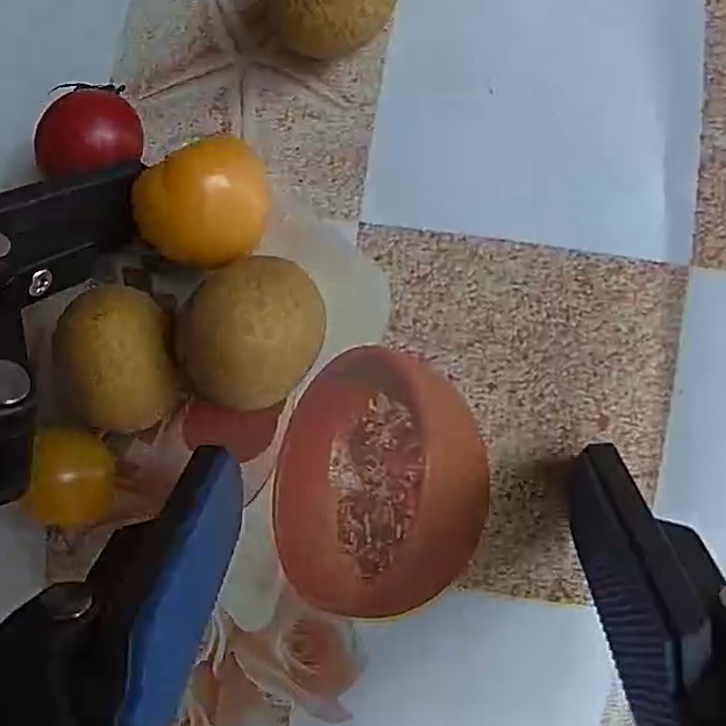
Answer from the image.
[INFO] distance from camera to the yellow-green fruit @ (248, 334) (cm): 11.6
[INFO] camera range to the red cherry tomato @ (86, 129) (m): 0.129
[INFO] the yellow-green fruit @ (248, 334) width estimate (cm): 2.3
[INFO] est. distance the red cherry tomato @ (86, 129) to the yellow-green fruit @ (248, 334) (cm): 5.5
